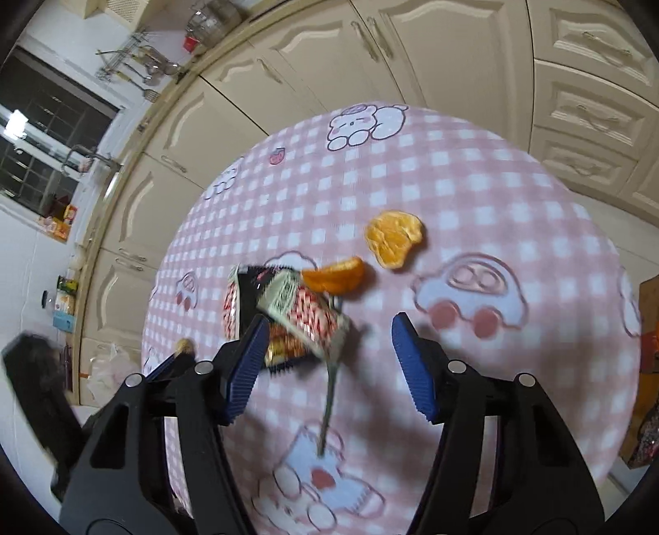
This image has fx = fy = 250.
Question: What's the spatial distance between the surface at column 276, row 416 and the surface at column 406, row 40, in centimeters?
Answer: about 74.8 cm

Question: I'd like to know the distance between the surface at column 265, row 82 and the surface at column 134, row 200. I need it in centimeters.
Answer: about 70.4 cm

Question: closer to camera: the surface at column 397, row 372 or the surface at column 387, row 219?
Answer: the surface at column 397, row 372

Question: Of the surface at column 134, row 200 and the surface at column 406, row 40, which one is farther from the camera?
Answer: the surface at column 134, row 200

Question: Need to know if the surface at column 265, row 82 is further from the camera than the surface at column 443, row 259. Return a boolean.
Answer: true

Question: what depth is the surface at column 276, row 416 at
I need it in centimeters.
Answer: about 16.0 cm

